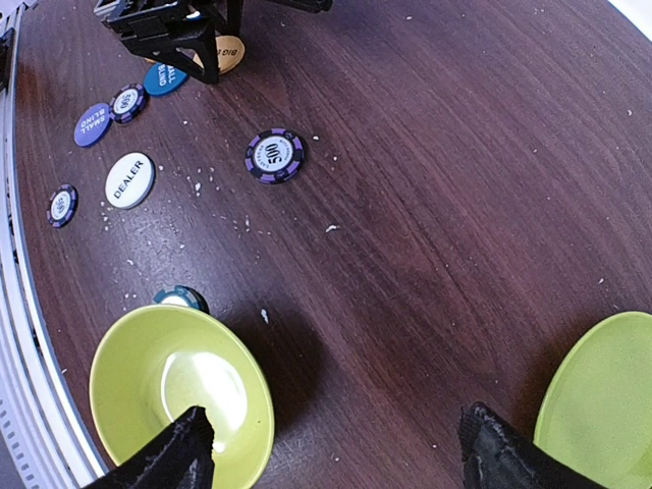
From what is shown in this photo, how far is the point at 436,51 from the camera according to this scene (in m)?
0.25

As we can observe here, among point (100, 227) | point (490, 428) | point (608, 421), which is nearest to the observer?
point (490, 428)

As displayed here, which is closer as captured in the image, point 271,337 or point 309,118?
point 271,337

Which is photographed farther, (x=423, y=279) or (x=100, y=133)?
(x=100, y=133)

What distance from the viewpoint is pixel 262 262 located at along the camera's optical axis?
21.6 cm

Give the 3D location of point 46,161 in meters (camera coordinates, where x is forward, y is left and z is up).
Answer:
(0.260, 0.288, 0.082)

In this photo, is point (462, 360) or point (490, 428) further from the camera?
point (462, 360)

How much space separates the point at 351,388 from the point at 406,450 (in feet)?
0.18

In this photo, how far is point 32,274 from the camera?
23.2cm

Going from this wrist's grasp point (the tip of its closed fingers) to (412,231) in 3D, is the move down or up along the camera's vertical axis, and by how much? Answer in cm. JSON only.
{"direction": "up", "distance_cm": 6.1}

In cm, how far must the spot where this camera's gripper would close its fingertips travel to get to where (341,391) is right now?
10.8

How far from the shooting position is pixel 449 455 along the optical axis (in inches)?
7.00

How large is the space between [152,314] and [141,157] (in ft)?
0.47

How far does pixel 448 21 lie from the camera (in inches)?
9.99

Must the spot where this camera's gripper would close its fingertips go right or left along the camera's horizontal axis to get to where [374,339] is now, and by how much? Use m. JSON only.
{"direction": "right", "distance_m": 0.024}

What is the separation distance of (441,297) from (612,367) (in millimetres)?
140

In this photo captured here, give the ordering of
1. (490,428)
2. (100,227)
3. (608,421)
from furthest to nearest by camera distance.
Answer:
(100,227)
(608,421)
(490,428)

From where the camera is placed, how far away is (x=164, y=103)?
256 mm

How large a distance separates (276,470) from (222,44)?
333mm

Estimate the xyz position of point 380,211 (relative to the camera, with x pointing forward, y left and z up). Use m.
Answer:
(0.218, -0.031, 0.020)

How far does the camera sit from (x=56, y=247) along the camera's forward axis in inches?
9.26

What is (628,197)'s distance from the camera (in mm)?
203

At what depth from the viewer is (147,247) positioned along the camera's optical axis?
0.742ft

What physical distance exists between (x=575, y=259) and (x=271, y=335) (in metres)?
0.21

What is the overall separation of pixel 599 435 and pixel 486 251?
0.529 feet

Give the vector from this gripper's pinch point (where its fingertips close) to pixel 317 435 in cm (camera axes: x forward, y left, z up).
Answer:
(9.6, 1.0, -6.3)

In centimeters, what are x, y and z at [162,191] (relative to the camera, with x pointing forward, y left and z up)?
(23.6, 12.6, 3.8)
